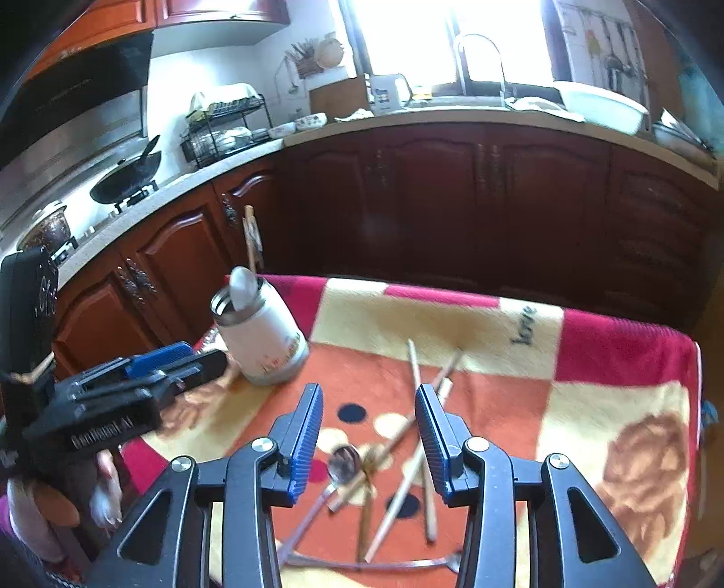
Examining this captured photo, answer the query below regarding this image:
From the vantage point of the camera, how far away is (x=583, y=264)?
74.3 cm

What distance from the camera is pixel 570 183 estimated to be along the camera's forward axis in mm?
610

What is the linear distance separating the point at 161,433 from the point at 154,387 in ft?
1.141

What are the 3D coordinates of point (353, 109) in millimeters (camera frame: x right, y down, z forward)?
(-62, -1150, 1215)

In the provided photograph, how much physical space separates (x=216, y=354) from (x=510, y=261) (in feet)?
3.267

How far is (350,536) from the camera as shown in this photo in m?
0.204

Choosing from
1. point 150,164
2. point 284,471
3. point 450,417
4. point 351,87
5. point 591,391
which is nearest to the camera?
point 284,471

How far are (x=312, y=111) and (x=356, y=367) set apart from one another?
1643 millimetres

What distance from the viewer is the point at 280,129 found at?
3.846 feet

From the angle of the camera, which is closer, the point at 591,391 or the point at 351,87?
the point at 591,391

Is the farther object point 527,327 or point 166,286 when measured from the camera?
point 166,286

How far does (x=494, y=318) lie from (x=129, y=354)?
93.7cm

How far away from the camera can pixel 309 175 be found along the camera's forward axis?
1.046 m

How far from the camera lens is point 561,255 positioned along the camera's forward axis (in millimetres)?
774

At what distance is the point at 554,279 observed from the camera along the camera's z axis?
84.0 cm

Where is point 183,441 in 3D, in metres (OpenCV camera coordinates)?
(-0.262, 0.175, 0.314)

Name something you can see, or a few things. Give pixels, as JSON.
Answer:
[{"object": "wok", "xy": [129, 179]}]

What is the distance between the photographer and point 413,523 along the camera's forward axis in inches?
8.12
